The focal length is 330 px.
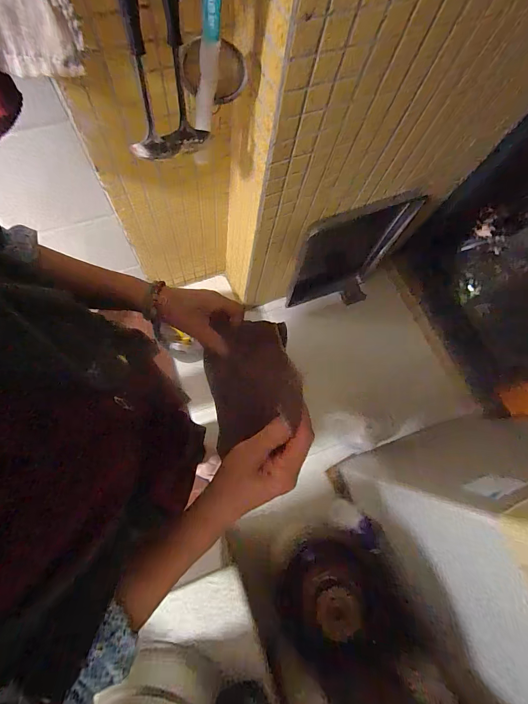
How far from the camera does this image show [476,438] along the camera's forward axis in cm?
121.4

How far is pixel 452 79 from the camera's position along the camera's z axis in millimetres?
651

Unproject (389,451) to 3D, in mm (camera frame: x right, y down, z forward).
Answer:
(444, 342, 1333)

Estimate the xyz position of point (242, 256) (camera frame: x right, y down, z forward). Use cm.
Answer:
(-7.5, -30.2, 97.1)

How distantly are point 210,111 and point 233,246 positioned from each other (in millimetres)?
409

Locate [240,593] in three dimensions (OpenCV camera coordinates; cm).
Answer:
(-4.3, 34.8, 53.9)

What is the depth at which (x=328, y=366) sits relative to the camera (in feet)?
5.128

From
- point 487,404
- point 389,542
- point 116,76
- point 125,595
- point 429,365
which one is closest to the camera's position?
point 125,595

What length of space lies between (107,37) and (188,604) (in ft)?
3.016

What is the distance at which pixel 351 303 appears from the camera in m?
1.530

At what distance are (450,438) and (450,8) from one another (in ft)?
3.841

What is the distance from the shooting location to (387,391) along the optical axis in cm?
143.6

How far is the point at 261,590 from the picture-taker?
3.466ft

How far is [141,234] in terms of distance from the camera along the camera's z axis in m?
0.946

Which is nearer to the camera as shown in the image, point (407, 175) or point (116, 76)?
point (116, 76)

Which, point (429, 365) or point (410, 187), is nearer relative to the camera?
point (410, 187)

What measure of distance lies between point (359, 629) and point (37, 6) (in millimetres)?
1326

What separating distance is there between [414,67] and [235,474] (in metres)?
0.739

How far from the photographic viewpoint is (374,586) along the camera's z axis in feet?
3.267

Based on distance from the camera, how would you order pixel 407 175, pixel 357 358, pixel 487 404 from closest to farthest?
pixel 407 175
pixel 487 404
pixel 357 358

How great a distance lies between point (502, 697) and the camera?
0.700 m

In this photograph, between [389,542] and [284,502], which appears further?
[284,502]

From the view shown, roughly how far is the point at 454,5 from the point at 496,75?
0.258 meters
